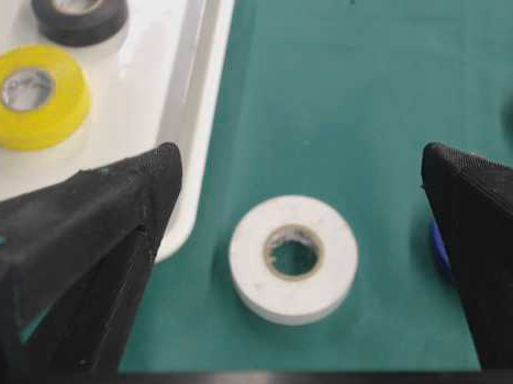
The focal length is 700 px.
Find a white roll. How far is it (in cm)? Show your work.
Location: (288, 300)
Edge pixels: (293, 195), (293, 324)
Size in pixels = 324 - 195 = 129 px
Physical size ≈ 7.9 cm
Distance from the camera = focal length · physical size / size in pixels = 700 · 7.9 / 129 = 42.9 cm
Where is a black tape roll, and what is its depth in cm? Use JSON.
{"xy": [78, 3], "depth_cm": 50.8}
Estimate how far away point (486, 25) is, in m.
0.54
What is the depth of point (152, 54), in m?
0.51
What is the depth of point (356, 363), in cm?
40.0
